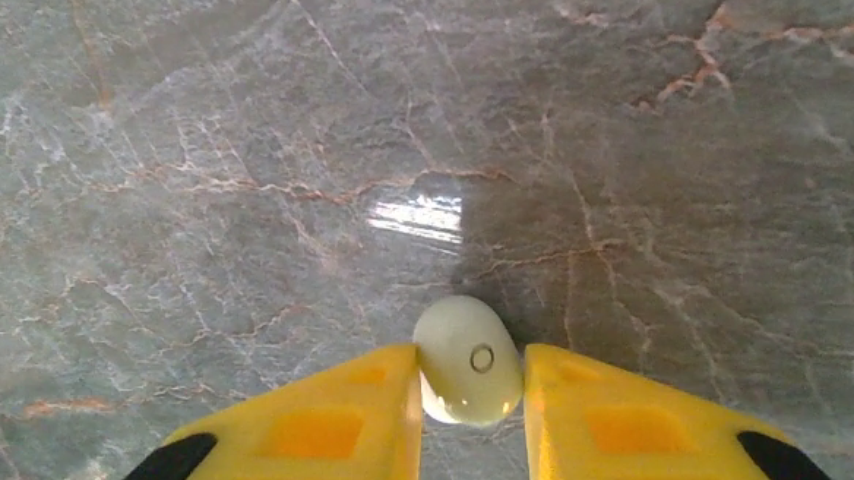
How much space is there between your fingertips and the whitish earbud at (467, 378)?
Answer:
Approximately 0.4 centimeters
